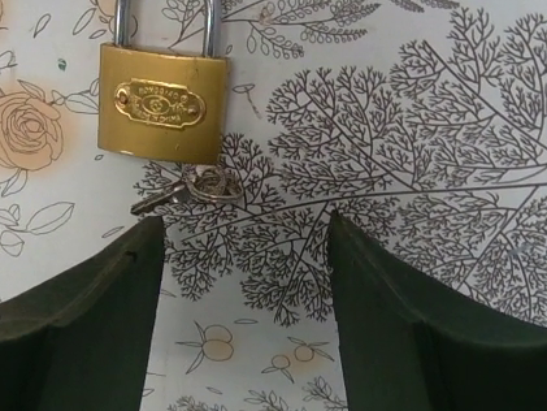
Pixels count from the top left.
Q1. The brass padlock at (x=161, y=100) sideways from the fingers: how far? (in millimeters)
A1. 23 mm left, more or less.

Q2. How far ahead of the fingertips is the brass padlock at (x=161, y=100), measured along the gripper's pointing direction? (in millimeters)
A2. About 24 mm.

